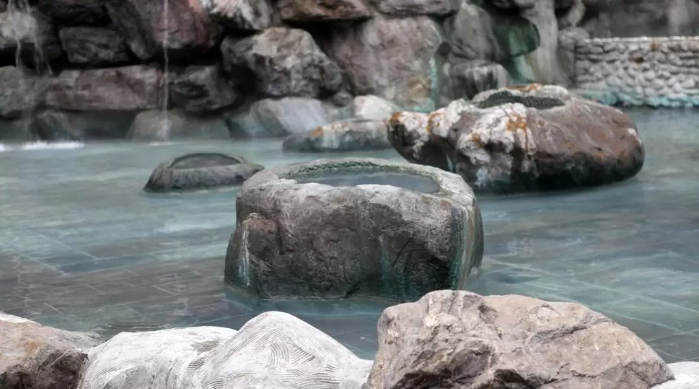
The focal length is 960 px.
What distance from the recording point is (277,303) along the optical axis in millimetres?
4363

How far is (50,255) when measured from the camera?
17.9 feet

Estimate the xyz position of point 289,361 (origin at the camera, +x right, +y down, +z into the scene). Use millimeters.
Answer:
(-149, 416, 2385)

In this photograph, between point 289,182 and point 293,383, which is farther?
point 289,182

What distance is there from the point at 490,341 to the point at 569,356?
0.17 meters

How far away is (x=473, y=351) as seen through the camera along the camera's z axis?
2.01 meters

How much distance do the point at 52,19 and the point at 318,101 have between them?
13.0 ft

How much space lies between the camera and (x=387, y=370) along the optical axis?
2.06 metres

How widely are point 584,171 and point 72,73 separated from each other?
27.8 ft

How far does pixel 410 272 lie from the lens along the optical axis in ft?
14.2

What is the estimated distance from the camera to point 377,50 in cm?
1368

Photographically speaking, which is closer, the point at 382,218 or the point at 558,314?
the point at 558,314

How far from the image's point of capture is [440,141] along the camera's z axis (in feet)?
24.9

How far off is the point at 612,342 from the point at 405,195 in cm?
230

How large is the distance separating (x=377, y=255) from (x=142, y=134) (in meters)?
9.12

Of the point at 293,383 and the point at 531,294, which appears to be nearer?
the point at 293,383

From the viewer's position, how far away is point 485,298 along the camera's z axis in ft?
7.41

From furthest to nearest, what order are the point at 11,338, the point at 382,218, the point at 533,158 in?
1. the point at 533,158
2. the point at 382,218
3. the point at 11,338

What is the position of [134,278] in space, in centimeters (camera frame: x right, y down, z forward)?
(-109, 43, 488)

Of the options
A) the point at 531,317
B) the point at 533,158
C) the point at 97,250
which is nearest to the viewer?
the point at 531,317

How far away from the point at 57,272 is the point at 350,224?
1.70 meters

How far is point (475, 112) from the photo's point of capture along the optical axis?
7512 millimetres

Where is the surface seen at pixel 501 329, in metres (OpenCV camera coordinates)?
(0.34, 0.30, 2.12)
